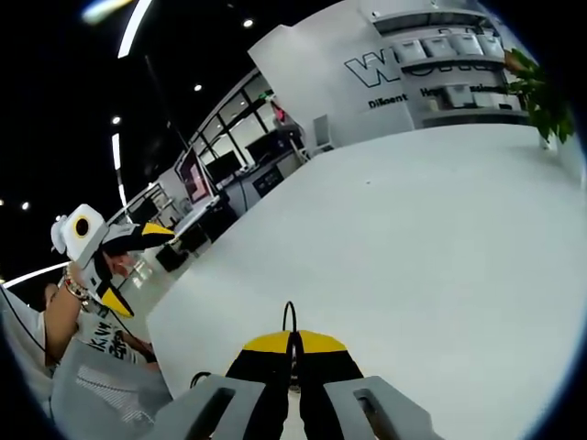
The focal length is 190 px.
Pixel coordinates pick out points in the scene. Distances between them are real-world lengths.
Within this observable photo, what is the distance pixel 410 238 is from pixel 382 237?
0.044m

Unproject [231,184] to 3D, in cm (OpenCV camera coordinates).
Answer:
(-75.9, -61.6, 216.6)

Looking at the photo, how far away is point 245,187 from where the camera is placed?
2.077m

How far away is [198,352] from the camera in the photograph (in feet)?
0.782

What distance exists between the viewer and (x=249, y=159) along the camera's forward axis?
3.992 meters

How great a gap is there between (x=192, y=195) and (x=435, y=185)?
0.967 m

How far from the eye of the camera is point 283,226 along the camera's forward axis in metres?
0.464

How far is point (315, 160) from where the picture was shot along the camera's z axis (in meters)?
1.006

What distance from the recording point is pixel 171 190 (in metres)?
4.616

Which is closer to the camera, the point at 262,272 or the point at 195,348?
the point at 195,348

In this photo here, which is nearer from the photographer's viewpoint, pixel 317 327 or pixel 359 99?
pixel 317 327

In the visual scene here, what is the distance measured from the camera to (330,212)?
0.413 metres

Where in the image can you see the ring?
(289, 316)

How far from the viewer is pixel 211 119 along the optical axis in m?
3.574

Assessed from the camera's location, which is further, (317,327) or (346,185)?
(346,185)

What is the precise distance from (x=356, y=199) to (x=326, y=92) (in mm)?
2261

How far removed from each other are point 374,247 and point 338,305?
0.342 feet

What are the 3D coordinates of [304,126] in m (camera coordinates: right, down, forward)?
(0.113, -1.446, 2.244)
